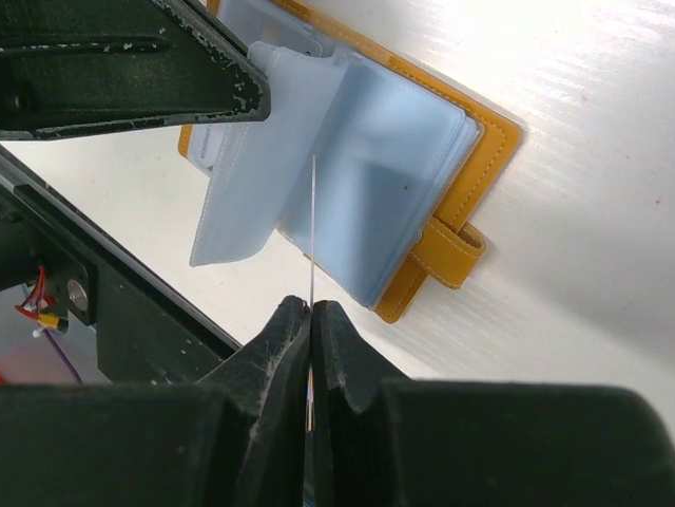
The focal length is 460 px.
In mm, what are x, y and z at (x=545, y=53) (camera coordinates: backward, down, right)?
(-155, -67, 70)

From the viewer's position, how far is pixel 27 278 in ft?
1.34

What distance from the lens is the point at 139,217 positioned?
0.32 m

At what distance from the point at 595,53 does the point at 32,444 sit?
17.4cm

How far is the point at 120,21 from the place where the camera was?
125 millimetres

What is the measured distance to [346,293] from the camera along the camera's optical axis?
23.7 centimetres

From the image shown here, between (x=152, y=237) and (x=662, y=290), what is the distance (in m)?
0.29

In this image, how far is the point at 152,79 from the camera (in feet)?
0.44

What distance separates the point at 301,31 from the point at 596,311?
0.16 metres

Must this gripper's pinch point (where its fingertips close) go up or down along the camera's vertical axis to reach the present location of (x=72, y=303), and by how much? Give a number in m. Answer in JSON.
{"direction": "down", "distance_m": 0.029}

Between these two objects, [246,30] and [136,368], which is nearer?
[246,30]

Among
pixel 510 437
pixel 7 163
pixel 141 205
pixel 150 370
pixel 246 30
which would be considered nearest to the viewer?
pixel 510 437

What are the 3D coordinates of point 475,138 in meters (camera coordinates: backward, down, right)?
(-0.168, -0.042, 0.050)

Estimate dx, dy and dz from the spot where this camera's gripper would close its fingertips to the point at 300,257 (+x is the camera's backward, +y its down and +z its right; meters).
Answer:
(-0.097, -0.016, -0.012)

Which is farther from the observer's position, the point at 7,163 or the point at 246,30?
the point at 7,163

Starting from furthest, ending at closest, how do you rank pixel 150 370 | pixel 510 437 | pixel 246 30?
pixel 150 370
pixel 246 30
pixel 510 437

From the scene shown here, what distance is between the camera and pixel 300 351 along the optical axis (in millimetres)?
101

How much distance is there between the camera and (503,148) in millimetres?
169

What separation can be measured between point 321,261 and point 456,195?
0.07m

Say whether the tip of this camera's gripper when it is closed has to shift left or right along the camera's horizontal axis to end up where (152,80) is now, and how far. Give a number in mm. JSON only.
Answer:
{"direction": "left", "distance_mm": 48}

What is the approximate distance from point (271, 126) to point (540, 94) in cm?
9.5

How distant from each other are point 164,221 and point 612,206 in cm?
25.7

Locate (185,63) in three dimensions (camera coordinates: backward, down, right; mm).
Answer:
(-135, -57, -46)

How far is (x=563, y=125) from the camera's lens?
159 mm

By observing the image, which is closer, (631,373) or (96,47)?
(96,47)

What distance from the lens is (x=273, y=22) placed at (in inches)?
7.82

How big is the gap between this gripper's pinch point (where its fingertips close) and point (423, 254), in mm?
65
